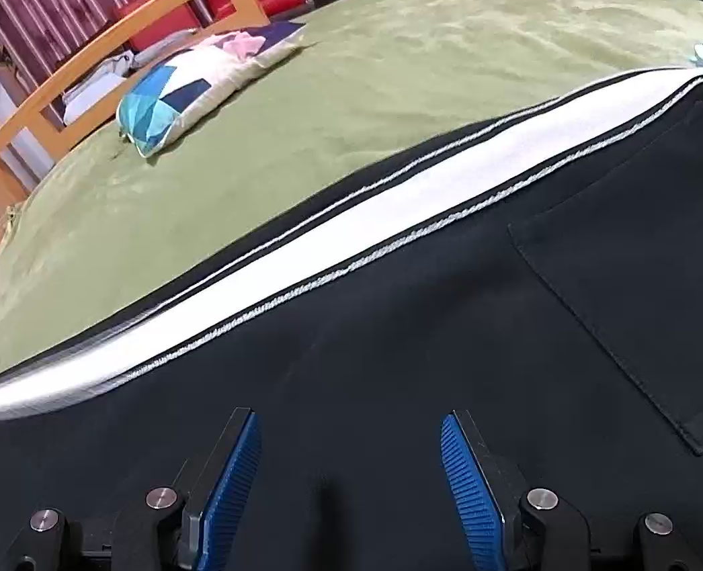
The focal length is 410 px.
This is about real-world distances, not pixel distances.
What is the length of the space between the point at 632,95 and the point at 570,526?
24.8cm

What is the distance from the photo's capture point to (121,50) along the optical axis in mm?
1644

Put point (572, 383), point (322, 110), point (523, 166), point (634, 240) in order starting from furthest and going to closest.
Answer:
point (322, 110), point (523, 166), point (634, 240), point (572, 383)

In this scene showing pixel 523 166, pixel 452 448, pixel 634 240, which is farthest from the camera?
pixel 523 166

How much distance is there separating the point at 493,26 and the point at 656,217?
1.466 feet

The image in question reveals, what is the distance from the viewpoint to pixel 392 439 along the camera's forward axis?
0.154 metres

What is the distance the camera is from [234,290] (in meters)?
0.237

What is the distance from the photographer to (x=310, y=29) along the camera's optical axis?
29.86 inches

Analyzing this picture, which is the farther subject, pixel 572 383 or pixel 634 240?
pixel 634 240

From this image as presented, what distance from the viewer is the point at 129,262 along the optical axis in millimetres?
377

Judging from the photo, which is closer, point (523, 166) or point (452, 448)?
point (452, 448)

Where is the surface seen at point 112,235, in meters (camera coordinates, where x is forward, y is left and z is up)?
(0.449, 0.293, 0.066)

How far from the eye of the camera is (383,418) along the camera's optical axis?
0.162 metres

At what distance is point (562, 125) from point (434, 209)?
0.095 meters

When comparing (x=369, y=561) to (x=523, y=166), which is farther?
(x=523, y=166)

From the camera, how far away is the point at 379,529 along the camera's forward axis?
13.3cm

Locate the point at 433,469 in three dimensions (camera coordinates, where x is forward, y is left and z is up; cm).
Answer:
(14.1, -3.1, -6.8)

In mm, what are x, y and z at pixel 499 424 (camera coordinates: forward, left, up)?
(141, -55, -51)

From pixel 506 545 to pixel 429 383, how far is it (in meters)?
0.100

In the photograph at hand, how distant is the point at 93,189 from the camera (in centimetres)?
63.9

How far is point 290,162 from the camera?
14.73 inches

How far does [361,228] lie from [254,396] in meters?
0.106

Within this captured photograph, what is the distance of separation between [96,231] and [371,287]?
1.512ft
